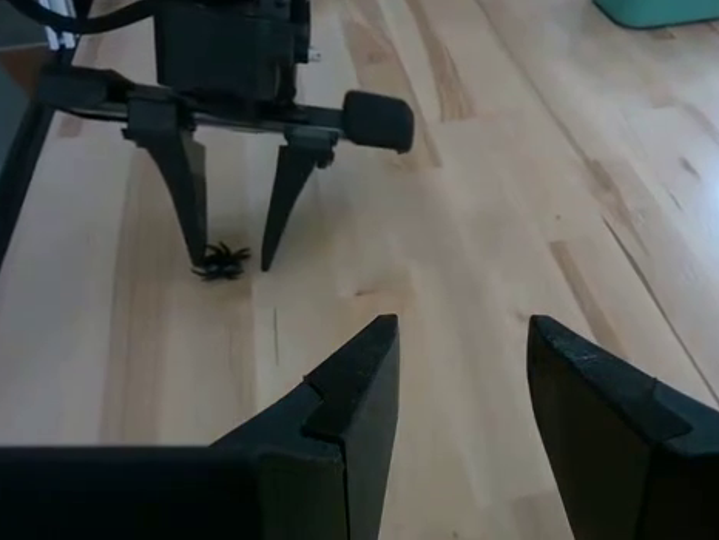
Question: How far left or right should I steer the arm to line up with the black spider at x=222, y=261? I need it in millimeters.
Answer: 129 millimeters left

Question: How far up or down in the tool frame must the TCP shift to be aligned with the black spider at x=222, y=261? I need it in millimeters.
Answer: 49 millimeters down

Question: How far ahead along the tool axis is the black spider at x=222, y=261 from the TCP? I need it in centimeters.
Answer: 17.9 centimeters

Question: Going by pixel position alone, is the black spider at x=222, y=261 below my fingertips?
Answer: no

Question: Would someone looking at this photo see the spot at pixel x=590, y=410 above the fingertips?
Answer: no

